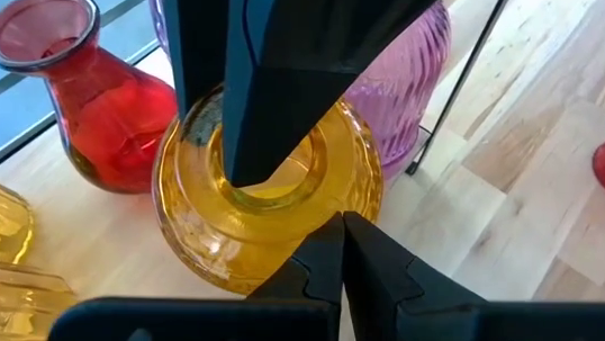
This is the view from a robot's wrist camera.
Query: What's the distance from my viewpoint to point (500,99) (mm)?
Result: 293
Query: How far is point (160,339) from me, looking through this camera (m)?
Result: 0.035
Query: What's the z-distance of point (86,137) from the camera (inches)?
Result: 6.8
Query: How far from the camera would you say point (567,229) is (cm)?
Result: 24.1
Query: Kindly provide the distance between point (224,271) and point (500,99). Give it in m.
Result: 0.280
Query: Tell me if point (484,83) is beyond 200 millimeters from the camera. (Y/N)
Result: Y.
